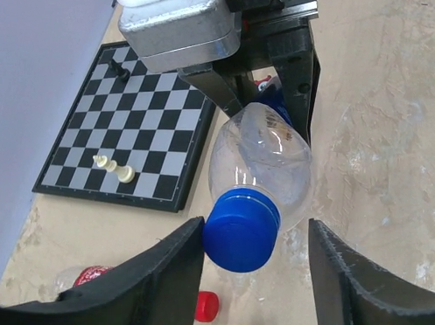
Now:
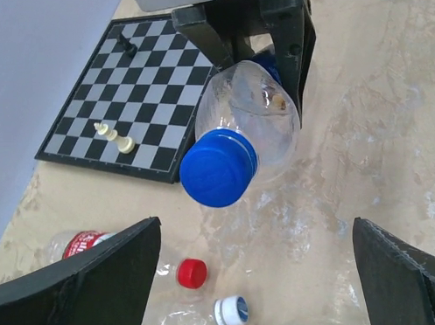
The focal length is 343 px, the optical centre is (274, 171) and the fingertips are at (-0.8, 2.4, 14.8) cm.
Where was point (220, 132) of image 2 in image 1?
[238, 192]
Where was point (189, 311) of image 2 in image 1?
out of view
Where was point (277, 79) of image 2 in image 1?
[287, 119]
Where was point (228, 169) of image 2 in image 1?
[253, 234]
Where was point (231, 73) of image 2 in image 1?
[241, 119]
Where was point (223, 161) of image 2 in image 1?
[247, 226]
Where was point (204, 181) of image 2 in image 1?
[229, 246]
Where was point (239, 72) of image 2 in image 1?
[249, 118]
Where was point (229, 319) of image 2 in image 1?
out of view
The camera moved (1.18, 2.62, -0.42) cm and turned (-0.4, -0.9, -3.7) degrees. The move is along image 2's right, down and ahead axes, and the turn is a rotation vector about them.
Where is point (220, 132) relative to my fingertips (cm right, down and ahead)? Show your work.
In image 1: (238, 192)
Lens distortion: small
With the camera's turn undone = (238, 192) rotated by (0.4, 0.9, 3.7) degrees = (242, 187)
Shift in y = 187 − 132 = 55 px
Pixels from centre = 187 − 171 = 16 px
Depth = (focal length × move down − pixels from centre × move ahead) / shift = (343 × 2.62 − 16 × (-0.42)) / 55 = (898.66 − (-6.72)) / 55 = 905.38 / 55 = 16.5 cm
Right of the camera = (x − centre x) × depth / focal length = (220 − 274) × 16.5 / 343 = -2.6 cm
Down from the camera = (y − centre y) × depth / focal length = (132 − 171) × 16.5 / 343 = -1.9 cm
Offset = (right, down, depth) − fingertips = (-2.6, -1.9, 16.5) − (-0.8, 2.4, 14.8) = (-1.8, -4.3, 1.7) cm
If I closed now, would that point be between the fingertips? no
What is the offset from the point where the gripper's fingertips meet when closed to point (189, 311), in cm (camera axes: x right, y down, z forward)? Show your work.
In image 1: out of view, so can't triangulate
Depth by eye ≈ 34.1 cm
Right of the camera ≈ -8.5 cm
Down from the camera ≈ 14.1 cm
Offset = (right, down, depth) − fingertips = (-8.5, 14.1, 34.1) − (-0.8, 2.4, 14.8) = (-7.7, 11.7, 19.3) cm
If I closed now, would that point be between the fingertips? no
